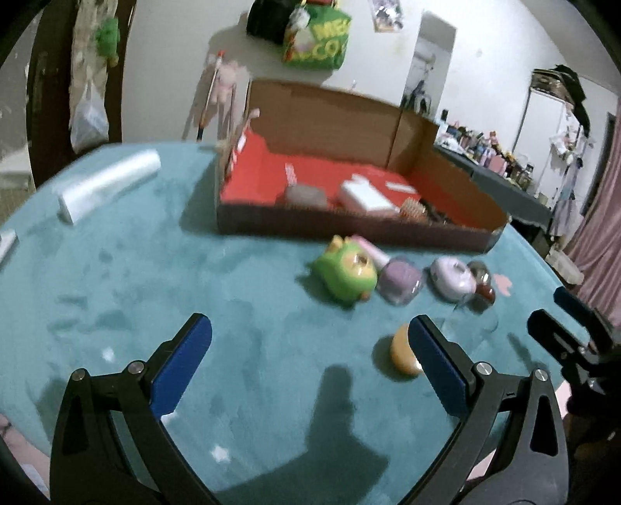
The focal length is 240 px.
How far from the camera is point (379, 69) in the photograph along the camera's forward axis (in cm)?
107.9

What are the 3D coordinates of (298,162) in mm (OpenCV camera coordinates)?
(-16, -143, 387)

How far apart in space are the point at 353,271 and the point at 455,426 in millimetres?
130

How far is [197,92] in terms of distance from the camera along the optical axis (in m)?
1.030

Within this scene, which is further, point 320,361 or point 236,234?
point 236,234

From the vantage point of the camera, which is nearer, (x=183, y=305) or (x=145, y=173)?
(x=183, y=305)

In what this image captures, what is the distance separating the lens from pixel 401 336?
135mm

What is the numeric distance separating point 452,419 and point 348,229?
0.177m

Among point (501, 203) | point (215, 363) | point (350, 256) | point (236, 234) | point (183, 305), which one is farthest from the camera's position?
point (501, 203)

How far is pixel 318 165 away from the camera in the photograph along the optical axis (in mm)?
396

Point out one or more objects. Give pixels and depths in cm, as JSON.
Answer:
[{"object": "flat orange disc", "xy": [401, 351], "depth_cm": 12.7}]

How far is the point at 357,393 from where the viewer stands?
0.116m

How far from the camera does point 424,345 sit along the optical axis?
8.9 cm

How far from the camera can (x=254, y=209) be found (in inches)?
7.26

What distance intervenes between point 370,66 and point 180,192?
4.522 ft

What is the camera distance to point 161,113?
105.1 centimetres

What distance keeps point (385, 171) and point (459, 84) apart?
1.495m

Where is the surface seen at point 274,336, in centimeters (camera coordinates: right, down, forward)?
(-2.0, 5.4, 13.8)
